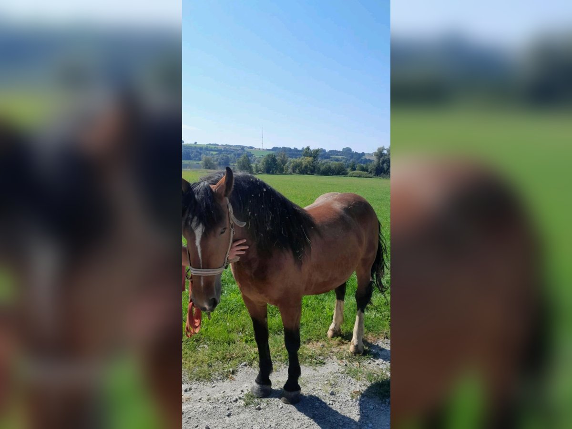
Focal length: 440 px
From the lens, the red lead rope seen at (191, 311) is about 301.1 centimeters away.
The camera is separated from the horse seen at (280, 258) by 316.4 centimeters.
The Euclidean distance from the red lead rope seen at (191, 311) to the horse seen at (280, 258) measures 72.4 centimeters.
